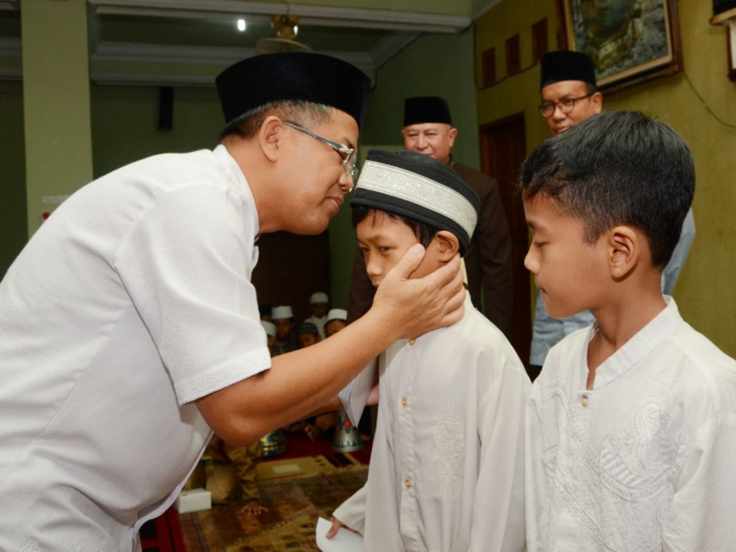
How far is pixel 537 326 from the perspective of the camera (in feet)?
8.81

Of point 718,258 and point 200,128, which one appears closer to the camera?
point 718,258

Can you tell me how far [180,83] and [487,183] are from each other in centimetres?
630

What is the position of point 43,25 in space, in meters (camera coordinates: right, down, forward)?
(-2.36, -1.82, 5.24)

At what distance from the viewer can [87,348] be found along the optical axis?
1123 millimetres

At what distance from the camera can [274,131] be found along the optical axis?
1.39 m

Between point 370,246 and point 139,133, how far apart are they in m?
8.22

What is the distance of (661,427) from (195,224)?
29.6 inches

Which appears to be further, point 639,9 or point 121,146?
point 121,146

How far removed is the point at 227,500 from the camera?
3972mm

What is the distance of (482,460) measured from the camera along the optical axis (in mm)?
1491

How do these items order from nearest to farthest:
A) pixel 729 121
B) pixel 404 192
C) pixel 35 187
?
pixel 404 192 < pixel 729 121 < pixel 35 187

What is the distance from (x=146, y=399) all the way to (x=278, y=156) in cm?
51

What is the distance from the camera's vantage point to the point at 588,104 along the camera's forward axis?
113 inches

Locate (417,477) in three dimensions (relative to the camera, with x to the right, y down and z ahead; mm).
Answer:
(110, 450, 1627)

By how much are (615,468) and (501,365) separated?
1.50 feet

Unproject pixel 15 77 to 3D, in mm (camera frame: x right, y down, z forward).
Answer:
(-4064, -2291, 8295)

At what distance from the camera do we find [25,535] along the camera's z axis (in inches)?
43.4

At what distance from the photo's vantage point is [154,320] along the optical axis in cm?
109

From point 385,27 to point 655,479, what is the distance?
5.73m

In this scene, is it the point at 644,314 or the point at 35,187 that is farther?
the point at 35,187

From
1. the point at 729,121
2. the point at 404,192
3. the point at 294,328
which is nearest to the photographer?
the point at 404,192

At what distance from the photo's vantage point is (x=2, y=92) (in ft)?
28.5
